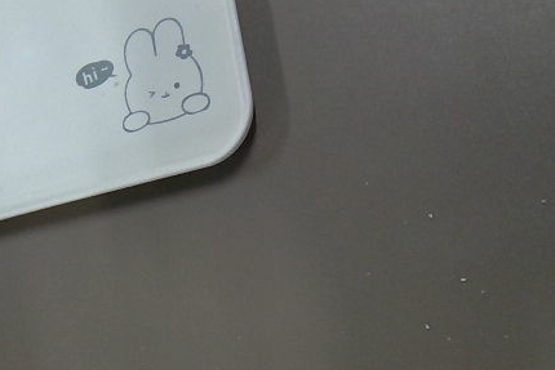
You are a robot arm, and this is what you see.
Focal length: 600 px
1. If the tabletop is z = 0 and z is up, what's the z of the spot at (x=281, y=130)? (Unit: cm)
It's 0.0 centimetres up.
